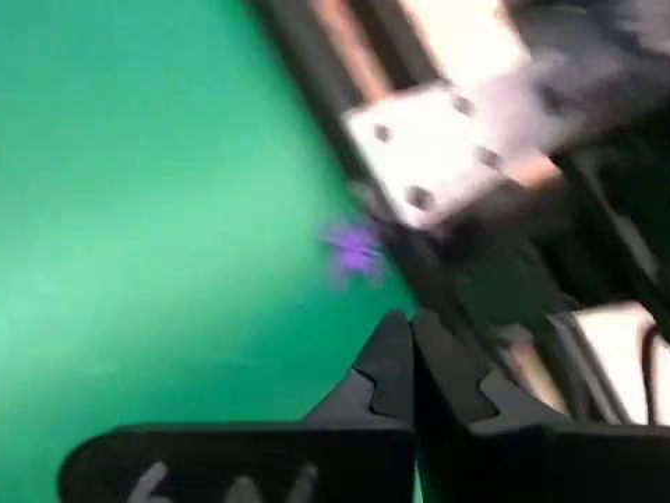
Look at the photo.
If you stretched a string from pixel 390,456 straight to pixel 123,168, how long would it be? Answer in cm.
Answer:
13.9
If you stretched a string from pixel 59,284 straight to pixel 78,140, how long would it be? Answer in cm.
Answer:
4.4
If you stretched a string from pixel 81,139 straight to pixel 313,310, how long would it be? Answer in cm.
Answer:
9.2
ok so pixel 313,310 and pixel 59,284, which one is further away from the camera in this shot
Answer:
pixel 313,310
